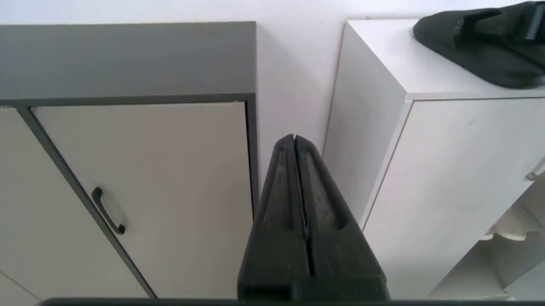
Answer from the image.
depth reading for the white cabinet at pixel column 443, row 170: 355mm
lens-to-black slippers at pixel column 490, row 43 distance: 340mm
the spot at column 232, row 114 z-depth: 292mm
the dark handle at pixel column 106, row 213 range from camera: 374mm
depth at the spot at column 2, row 274: 485mm
Distance (the black slippers at pixel column 490, row 43, the white cabinet at pixel column 443, row 170): 167mm
the spot at column 55, row 196 z-depth: 364mm
far object the spot at column 118, row 104 vs the spot at column 122, row 249: The spot at column 122, row 249
